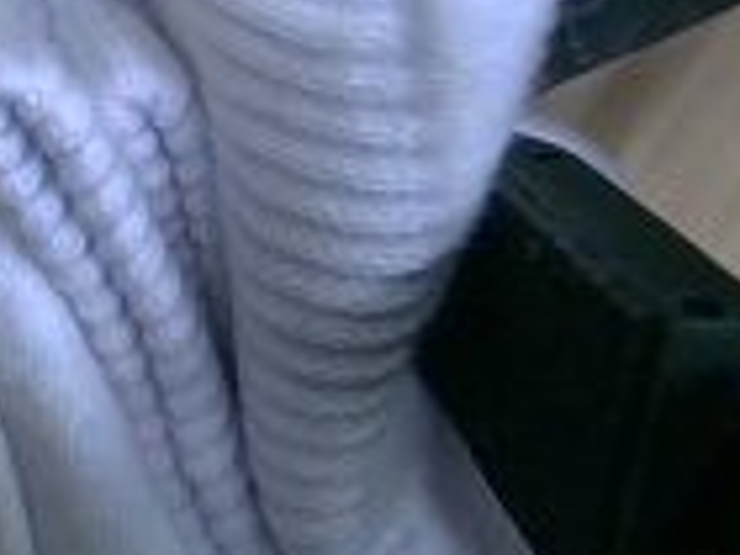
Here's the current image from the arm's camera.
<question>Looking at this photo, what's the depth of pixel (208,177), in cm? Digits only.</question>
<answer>8.9</answer>
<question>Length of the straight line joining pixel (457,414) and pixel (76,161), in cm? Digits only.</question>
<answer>3.5</answer>
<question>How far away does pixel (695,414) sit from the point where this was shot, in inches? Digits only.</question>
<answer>2.9</answer>
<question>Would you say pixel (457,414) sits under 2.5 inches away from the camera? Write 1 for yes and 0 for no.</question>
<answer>0</answer>
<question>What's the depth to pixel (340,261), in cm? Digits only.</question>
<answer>8.7</answer>
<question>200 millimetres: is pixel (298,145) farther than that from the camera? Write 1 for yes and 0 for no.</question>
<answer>0</answer>
